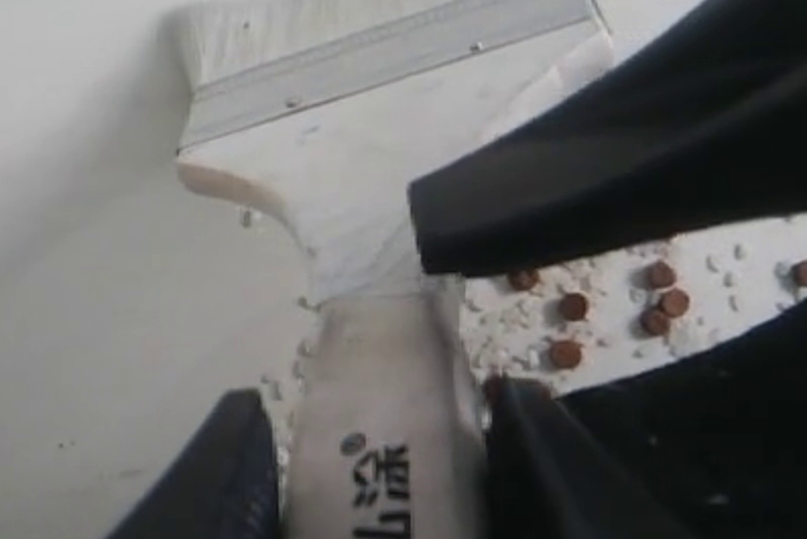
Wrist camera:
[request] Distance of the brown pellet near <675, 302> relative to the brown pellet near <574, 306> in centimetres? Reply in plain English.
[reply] The brown pellet near <675, 302> lies at a distance from the brown pellet near <574, 306> of about 2.9 cm.
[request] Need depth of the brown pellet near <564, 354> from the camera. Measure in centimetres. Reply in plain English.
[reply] The camera sees the brown pellet near <564, 354> at a depth of 26.4 cm.
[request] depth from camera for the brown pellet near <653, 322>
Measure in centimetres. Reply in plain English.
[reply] Relative to the camera, the brown pellet near <653, 322> sits at a depth of 27.0 cm.
